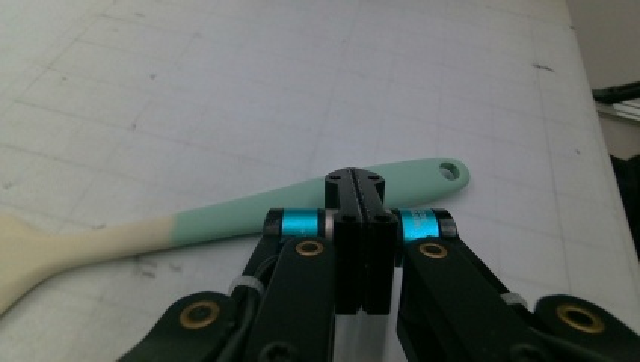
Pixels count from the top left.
> Find out if the spot at (566, 118) is farther than 7.2 cm from the camera
Yes.
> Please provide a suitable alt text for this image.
A black robotic gripper is positioned over a green and cream utensil on a pale, lined surface.
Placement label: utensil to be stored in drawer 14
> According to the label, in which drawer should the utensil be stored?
The utensil should be stored in drawer 14.
> Camera-to-green handle at (286, 199) range? (in centimetres) Roughly is fine.
10
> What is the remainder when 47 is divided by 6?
The remainder is 5.
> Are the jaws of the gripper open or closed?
The jaws of the gripper appear to be closed.
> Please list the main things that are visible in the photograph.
The photograph shows a black gripper with blue parts, a utensil with a green and cream finish, and a pale work surface marked with faint lines.
> am i right that the spot at (86, 172) is further from camera than the spot at (396, 77)
No.
